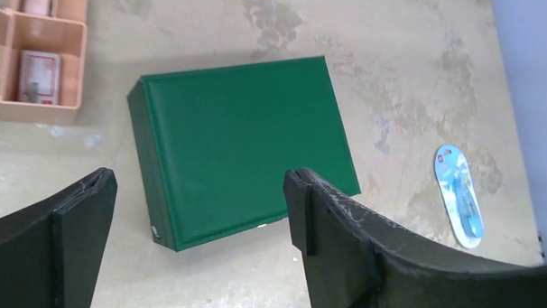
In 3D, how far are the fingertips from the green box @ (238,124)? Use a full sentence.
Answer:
The green box @ (238,124) is located 25.9 cm from the end effector's fingertips.
